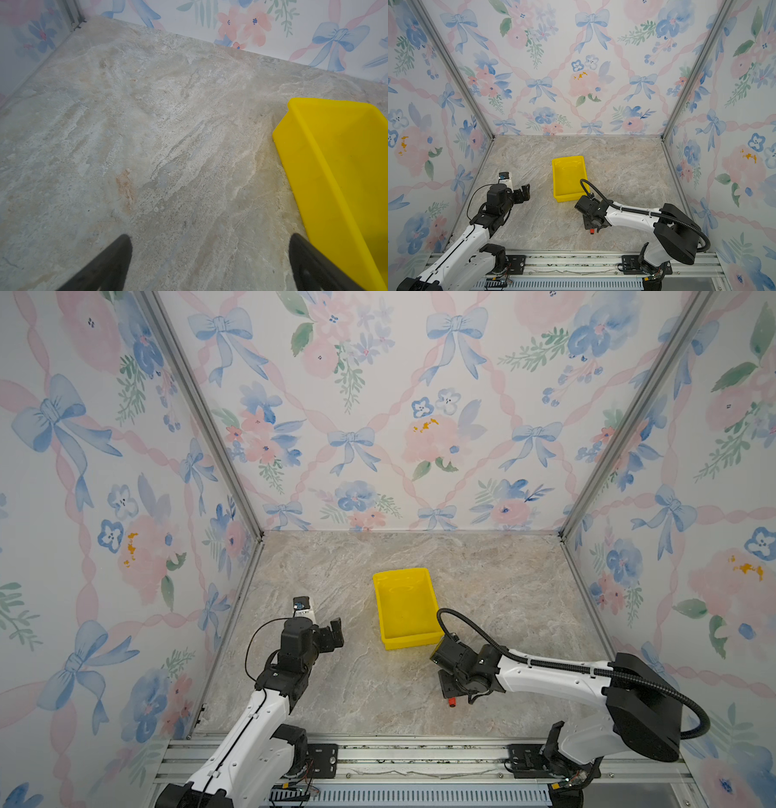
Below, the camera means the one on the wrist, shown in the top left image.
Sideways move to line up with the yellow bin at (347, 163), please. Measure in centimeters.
right: 25.9
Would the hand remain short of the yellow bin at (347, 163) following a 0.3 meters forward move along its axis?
No
